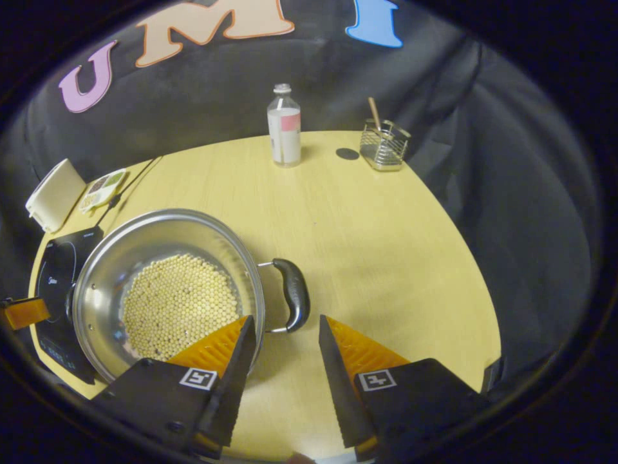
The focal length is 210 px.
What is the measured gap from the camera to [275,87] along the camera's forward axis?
285mm

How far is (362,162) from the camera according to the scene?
17.61 inches

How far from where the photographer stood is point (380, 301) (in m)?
0.25

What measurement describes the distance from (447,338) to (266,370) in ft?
0.84

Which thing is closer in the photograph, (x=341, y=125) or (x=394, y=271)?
(x=394, y=271)

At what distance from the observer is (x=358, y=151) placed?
477mm

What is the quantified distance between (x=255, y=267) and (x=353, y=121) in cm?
55.1

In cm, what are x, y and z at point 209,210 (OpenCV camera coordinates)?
(-17.7, -4.5, 33.7)

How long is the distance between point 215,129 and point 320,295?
20.82 inches

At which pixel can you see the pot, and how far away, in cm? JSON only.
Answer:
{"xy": [137, 247], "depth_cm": 22.7}

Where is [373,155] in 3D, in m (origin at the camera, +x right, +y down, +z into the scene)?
(0.142, -0.188, 0.408)

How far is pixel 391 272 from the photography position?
0.916 feet

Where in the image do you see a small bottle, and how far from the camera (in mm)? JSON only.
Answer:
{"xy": [284, 125], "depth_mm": 334}

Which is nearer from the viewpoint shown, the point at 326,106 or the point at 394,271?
the point at 394,271

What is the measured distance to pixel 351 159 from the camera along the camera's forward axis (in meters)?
0.45

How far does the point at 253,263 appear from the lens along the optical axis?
0.20 m

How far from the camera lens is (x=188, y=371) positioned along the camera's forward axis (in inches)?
2.23

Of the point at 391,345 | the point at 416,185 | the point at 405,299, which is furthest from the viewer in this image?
the point at 416,185

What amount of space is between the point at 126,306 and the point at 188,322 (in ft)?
0.40

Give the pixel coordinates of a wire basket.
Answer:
[383,144]
